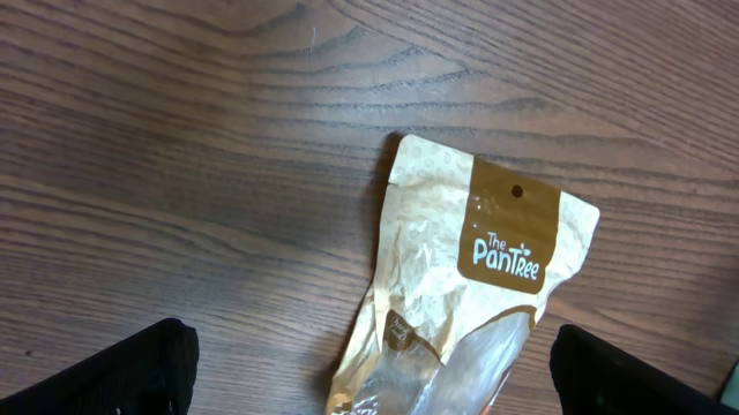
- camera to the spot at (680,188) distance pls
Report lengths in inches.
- 10.2 inches.
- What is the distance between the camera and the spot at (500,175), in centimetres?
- 21.5 centimetres.
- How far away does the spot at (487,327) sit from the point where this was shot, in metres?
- 0.214 metres.
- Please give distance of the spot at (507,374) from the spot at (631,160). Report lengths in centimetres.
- 16.6 centimetres.
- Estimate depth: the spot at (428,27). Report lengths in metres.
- 0.200 metres.
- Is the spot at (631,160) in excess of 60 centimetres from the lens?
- No.
